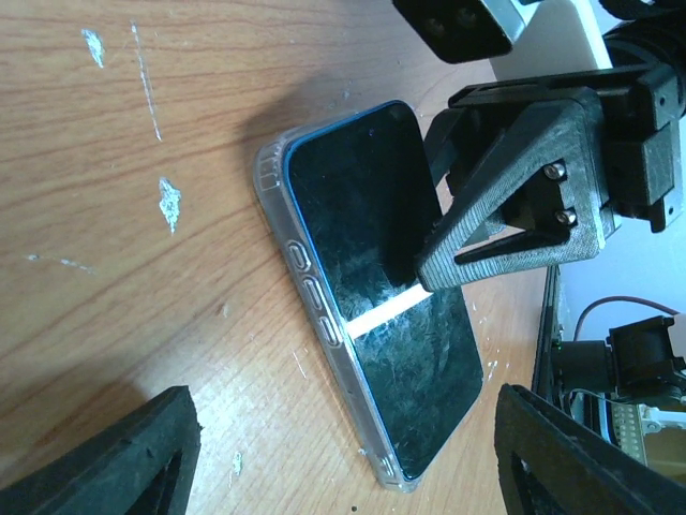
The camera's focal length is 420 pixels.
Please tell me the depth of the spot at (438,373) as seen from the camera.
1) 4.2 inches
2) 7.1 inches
2
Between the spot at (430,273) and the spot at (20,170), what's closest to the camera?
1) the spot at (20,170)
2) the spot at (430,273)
1
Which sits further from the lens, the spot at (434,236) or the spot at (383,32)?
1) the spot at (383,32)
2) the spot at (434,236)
1
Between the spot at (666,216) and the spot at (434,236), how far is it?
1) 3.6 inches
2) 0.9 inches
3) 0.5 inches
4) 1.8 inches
1
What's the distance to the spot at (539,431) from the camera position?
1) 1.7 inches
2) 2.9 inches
2
